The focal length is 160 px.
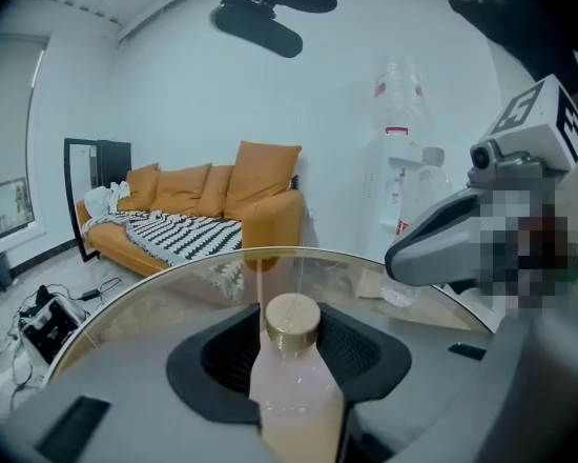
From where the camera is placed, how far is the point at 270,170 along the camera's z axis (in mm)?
883

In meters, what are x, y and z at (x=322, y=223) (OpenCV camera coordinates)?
(0.234, -0.056, 1.108)

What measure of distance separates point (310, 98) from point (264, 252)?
1.036 metres

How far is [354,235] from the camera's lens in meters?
1.088

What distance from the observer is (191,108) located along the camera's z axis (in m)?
0.973

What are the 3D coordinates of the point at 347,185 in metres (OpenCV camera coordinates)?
(0.385, -0.301, 0.993)

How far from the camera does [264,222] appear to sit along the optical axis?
406 millimetres

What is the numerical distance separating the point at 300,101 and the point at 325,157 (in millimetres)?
413

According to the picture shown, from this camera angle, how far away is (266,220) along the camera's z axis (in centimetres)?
40.7

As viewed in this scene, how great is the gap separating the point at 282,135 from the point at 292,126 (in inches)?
3.49

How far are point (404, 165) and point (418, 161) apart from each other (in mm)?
80

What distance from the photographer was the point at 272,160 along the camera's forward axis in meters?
0.899

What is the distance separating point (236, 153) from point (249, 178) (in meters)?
0.324

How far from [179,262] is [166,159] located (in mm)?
1235

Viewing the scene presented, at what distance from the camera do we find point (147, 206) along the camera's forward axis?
39.53 inches

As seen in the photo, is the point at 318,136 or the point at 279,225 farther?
the point at 318,136

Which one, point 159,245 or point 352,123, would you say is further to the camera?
point 352,123

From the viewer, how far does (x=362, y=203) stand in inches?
39.47

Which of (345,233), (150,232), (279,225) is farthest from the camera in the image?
(345,233)

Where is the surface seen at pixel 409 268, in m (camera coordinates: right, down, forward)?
(0.082, 0.026, 0.093)

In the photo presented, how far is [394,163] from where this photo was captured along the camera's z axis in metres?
0.615

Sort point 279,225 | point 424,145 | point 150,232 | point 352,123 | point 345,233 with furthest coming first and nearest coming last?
point 345,233
point 352,123
point 150,232
point 424,145
point 279,225

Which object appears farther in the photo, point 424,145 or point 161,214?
point 161,214
